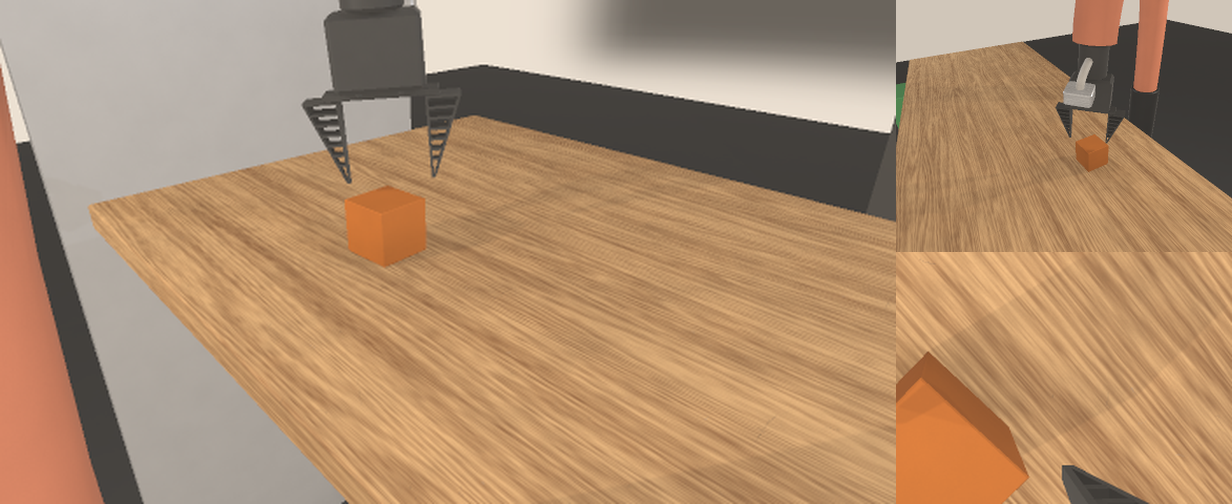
**Question:** Which one's further back, the spot at (1189, 351) or the cube at (925, 467)? Format: JSON
**Answer:** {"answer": "spot at (1189, 351)"}

**Question:** Which one's further back, the spot at (1050, 439) or the spot at (944, 456)? Format: JSON
**Answer:** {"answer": "spot at (1050, 439)"}

**Question:** How far does the spot at (976, 414) lie from the point of view of this shot? Use cm. Round it. Format: JSON
**Answer:** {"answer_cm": 16}

**Question:** Depth reading at the spot at (908, 351)? Use cm. Round it. Format: JSON
**Answer:** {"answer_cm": 18}

